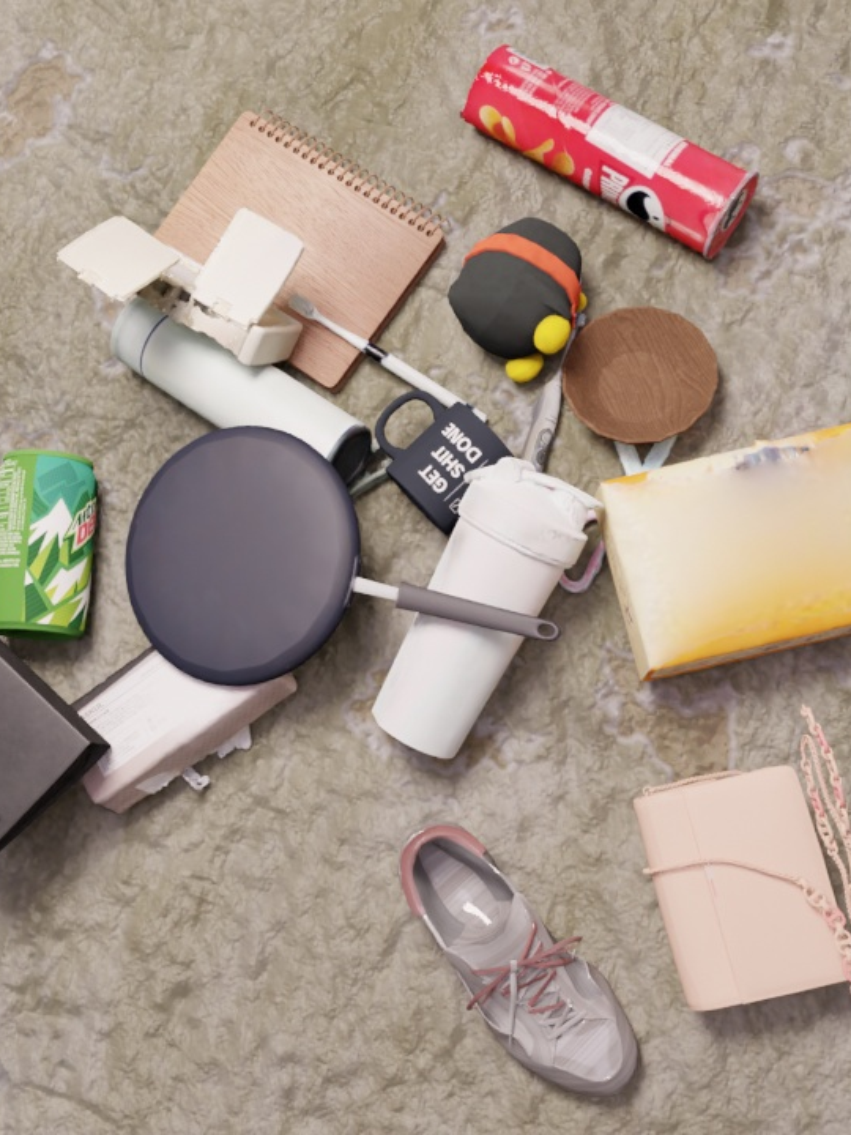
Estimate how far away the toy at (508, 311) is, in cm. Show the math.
Edge pixels: (474, 342), (574, 242)
Physical size across the view ≈ 11.0 cm
Size in the image = sqrt((574 - 474)^2 + (342 - 242)^2) = 141 px
Focal length ≈ 1450 px
Depth = focal length * physical size / size in the image = 1450 * 11.0 / 141 = 113.1 cm
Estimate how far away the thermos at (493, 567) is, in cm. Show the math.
Edge pixels: (544, 473), (419, 753)
Physical size across the view ≈ 22.6 cm
Size in the image = sqrt((544 - 419)^2 + (753 - 473)^2) = 307 px
Depth = focal length * physical size / size in the image = 1450 * 22.6 / 307 = 106.7 cm
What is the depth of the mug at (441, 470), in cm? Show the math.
Edge pixels: (381, 412), (462, 495)
Physical size across the view ≈ 8.9 cm
Size in the image = sqrt((462 - 381)^2 + (495 - 412)^2) = 116 px
Depth = focal length * physical size / size in the image = 1450 * 8.9 / 116 = 111.2 cm
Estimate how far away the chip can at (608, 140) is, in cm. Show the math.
Edge pixels: (473, 81), (742, 219)
Physical size across the view ≈ 23.8 cm
Size in the image = sqrt((742 - 473)^2 + (219 - 81)^2) = 302 px
Depth = focal length * physical size / size in the image = 1450 * 23.8 / 302 = 114.3 cm
